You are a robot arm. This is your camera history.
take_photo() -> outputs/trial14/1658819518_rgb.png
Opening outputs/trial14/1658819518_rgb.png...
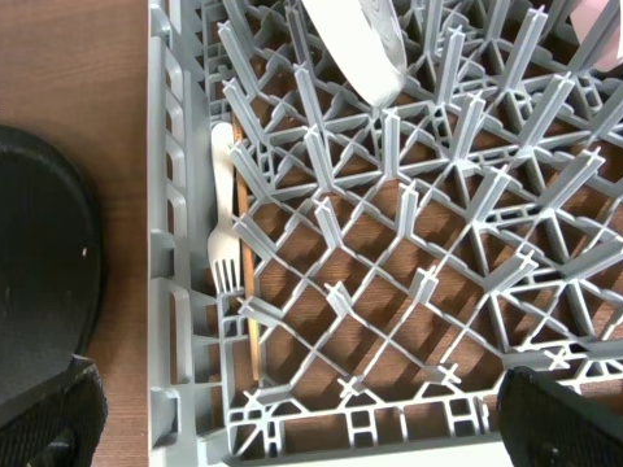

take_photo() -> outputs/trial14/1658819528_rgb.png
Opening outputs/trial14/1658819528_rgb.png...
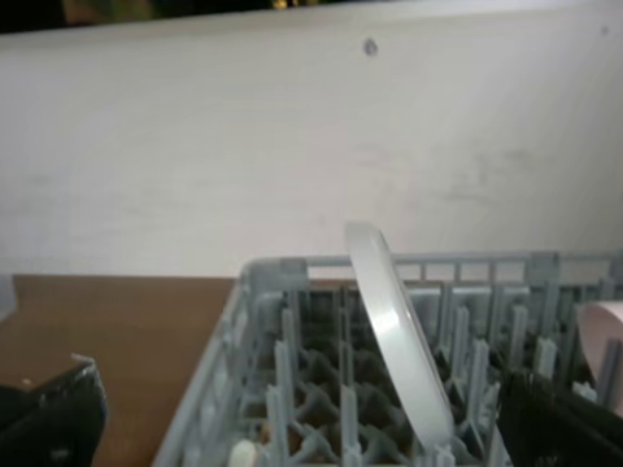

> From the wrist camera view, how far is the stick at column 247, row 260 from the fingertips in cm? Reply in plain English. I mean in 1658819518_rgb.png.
Distance from the fingertips to the stick at column 247, row 260: 24.2 centimetres.
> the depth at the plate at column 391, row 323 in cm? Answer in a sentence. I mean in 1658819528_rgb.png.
The z-distance from the camera to the plate at column 391, row 323 is 24.9 centimetres.
